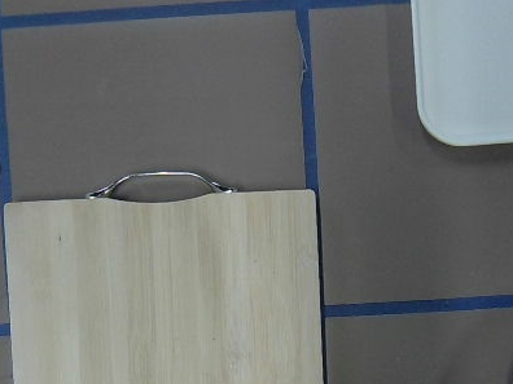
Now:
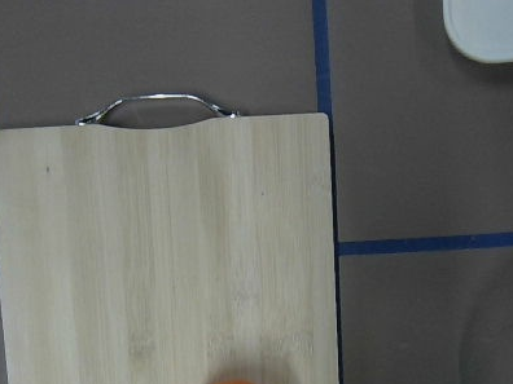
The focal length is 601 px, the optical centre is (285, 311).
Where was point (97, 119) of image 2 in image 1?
[106, 193]
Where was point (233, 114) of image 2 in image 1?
[230, 190]
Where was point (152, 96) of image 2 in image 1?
[156, 173]
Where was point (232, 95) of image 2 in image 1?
[229, 172]
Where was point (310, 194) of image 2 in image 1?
[299, 262]
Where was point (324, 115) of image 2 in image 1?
[311, 191]
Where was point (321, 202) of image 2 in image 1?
[309, 269]
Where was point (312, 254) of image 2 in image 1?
[301, 316]
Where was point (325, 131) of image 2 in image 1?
[312, 205]
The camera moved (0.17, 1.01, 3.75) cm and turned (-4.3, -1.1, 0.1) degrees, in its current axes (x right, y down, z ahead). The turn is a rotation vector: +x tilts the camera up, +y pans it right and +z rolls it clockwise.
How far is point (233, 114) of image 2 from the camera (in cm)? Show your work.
Same point in image 1: (230, 190)
Lens distortion: small
With the camera's turn undone = (230, 190) rotated by (4.3, 1.1, -0.1) degrees = (240, 143)
Disparity in y = 143 - 114 = 29 px
Pixels from centre = 143 - 311 = -168 px
Depth = (focal length · move down - pixels from centre · move ahead) / disparity = (601 · 1.01 - (-168) · 3.75) / 29 = (607.01 - (-630)) / 29 = 1237.01 / 29 = 42.7 cm
